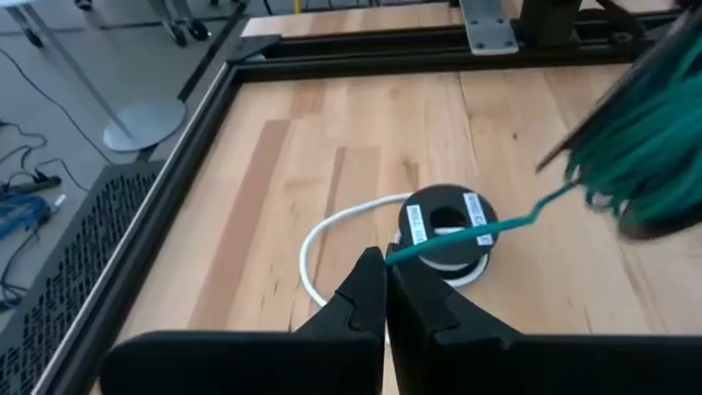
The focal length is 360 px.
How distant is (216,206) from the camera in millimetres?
326

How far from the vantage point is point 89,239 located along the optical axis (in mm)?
555

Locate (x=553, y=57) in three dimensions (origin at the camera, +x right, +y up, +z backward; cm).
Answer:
(22.2, 15.9, -39.1)

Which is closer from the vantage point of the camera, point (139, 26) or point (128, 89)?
point (128, 89)

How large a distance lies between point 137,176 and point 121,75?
191.3cm

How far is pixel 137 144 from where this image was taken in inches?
63.82

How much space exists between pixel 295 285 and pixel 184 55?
233.8cm

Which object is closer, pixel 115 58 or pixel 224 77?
pixel 224 77

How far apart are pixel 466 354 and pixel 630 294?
0.835ft

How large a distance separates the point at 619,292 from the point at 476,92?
0.779 feet

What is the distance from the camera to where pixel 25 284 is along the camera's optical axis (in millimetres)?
1229

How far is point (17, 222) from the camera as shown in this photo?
1.413m

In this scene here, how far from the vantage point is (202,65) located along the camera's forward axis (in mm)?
2059

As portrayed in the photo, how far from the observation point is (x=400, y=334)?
0.267 ft

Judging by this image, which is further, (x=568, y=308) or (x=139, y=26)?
(x=139, y=26)

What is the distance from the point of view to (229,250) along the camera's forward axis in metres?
0.293

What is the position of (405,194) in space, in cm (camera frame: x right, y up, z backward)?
(4.4, 0.5, -30.4)
